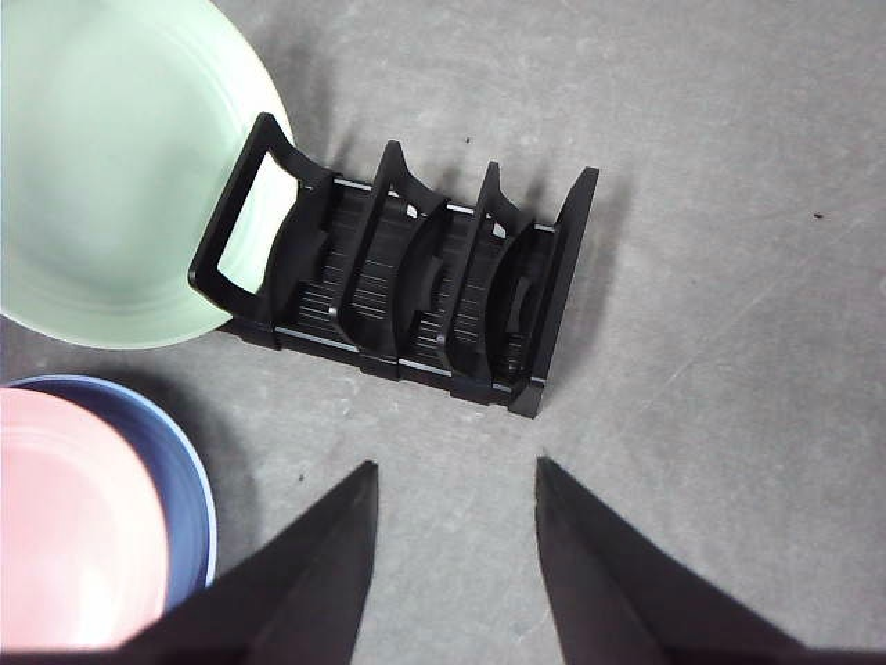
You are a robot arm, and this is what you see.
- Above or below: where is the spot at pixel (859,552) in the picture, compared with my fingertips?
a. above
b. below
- b
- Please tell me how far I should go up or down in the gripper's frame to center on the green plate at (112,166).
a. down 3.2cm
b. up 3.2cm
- b
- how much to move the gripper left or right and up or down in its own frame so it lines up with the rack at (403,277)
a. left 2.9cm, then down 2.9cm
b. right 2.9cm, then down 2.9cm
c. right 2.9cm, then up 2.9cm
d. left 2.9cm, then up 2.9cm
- a
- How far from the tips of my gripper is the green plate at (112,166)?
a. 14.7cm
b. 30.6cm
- b
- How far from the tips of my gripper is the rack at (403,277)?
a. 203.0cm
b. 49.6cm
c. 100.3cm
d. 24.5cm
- d
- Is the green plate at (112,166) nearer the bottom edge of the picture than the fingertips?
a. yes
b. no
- b
